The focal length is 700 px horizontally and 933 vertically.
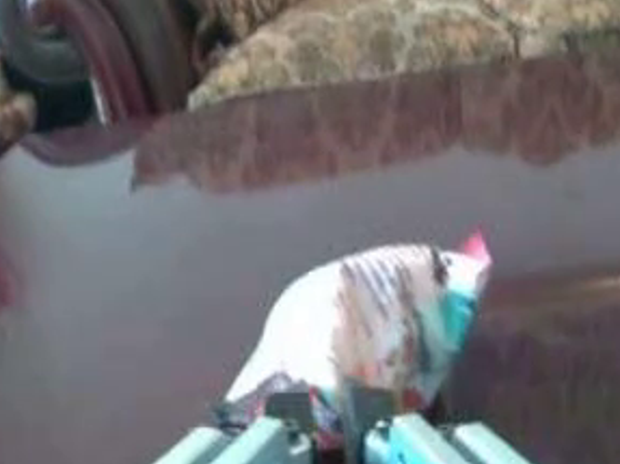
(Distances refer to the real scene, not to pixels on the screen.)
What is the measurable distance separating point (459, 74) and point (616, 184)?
0.854ft

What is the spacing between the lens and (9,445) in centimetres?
30.7

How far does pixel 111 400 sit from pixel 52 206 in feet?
0.845

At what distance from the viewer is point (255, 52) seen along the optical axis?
44.28 inches

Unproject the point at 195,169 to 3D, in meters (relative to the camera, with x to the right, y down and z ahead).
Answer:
(-0.093, -0.038, 0.563)

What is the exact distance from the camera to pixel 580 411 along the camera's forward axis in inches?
10.86

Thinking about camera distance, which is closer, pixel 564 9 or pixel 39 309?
pixel 39 309

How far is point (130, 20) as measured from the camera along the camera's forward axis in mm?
1105

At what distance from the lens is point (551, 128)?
52.0 centimetres

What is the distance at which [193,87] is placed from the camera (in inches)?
45.39

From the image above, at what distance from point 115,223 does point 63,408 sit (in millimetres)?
187

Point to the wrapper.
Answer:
(364, 322)

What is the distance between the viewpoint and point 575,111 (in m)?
0.546

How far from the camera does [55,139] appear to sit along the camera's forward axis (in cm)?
69.6

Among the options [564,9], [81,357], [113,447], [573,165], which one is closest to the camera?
[113,447]

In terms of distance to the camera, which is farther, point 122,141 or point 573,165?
point 122,141

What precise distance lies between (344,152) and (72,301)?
22.8cm

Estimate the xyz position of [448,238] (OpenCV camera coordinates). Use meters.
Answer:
(0.078, 0.002, 0.404)
